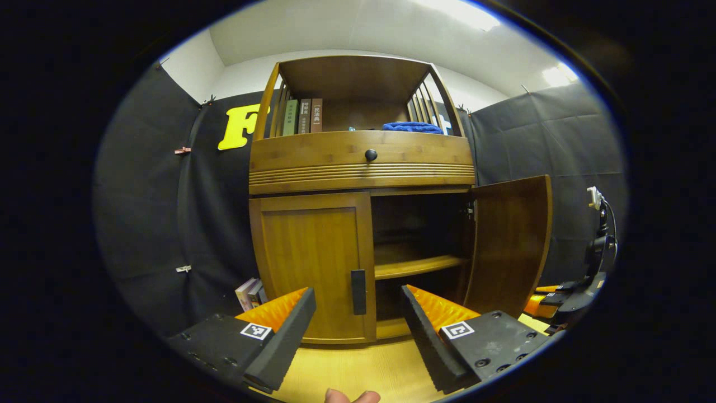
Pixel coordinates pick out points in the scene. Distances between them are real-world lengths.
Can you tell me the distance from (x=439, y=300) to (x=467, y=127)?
4.621 ft

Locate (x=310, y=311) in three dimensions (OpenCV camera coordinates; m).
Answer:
(-0.040, 0.104, 0.126)

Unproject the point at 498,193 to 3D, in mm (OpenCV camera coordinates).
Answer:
(308, -29, 300)

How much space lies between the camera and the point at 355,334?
0.40 m

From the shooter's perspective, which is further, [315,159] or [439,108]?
[439,108]

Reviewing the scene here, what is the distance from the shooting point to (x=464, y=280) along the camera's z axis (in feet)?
1.36

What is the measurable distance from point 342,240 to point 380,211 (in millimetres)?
397

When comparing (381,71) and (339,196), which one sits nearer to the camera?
(339,196)

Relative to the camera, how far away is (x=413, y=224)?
0.76 meters

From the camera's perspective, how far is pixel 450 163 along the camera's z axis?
1.277 ft

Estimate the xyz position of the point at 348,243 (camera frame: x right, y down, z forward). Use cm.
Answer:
(-1.7, 9.5, 38.4)

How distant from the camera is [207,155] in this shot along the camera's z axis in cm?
68.2

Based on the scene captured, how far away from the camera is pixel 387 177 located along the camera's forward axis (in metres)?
0.38

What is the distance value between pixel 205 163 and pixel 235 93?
59.9 cm

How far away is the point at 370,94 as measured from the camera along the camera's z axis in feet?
2.31

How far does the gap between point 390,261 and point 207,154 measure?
105.4 centimetres

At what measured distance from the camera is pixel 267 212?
365 mm

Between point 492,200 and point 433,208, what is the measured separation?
327mm

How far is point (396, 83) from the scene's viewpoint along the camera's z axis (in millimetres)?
606

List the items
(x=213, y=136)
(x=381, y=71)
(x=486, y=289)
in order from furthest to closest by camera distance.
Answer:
(x=213, y=136)
(x=381, y=71)
(x=486, y=289)

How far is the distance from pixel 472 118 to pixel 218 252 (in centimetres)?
195.2

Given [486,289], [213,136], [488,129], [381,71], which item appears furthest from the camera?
[488,129]

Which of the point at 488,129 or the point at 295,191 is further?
the point at 488,129
